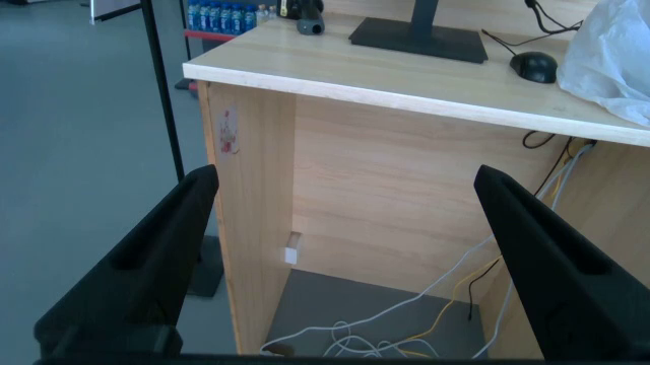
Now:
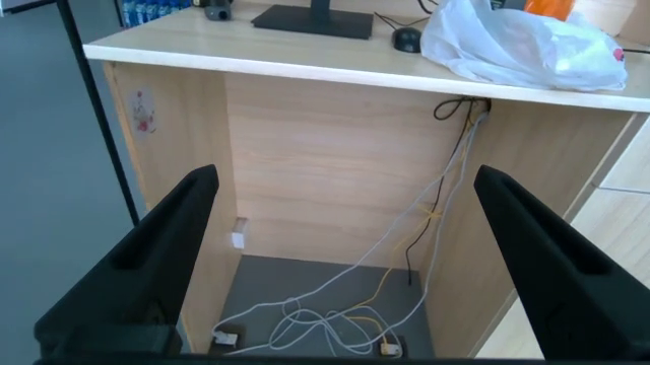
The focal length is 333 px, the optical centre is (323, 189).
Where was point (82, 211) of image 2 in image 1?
[136, 209]
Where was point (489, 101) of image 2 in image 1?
hidden
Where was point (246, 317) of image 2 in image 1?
[295, 340]
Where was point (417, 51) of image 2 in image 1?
[551, 81]
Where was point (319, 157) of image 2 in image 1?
[387, 178]
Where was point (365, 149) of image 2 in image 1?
[439, 173]
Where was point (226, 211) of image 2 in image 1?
[282, 225]
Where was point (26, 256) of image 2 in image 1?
[84, 250]
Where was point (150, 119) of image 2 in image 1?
[233, 139]
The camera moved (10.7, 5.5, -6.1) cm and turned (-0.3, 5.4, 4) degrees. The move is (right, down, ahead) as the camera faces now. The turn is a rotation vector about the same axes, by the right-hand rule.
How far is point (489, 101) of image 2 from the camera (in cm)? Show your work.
In image 1: hidden, so can't triangulate
Depth ~ 86.8 cm
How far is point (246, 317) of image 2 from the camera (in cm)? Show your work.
In image 1: (295, 340)
Lens distortion: small
Without the rotation = (295, 340) rotated by (0.3, -5.4, -4) degrees = (274, 342)
Shift in x = 274 - 246 = 28 px
Pixels from centre = 274 - 323 = -49 px
Depth = (focal length * move right - pixels from centre * move ahead) / shift = (333 * 10.7 - (-49) * (-6.1)) / 28 = (3563.1 - 298.9) / 28 = 3264.2 / 28 = 116.6 cm
